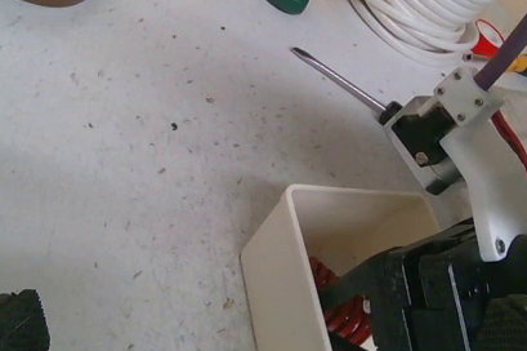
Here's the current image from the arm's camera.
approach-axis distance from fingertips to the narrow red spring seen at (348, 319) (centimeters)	12.9
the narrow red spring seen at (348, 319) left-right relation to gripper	right
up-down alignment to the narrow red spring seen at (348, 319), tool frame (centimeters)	12.4 down
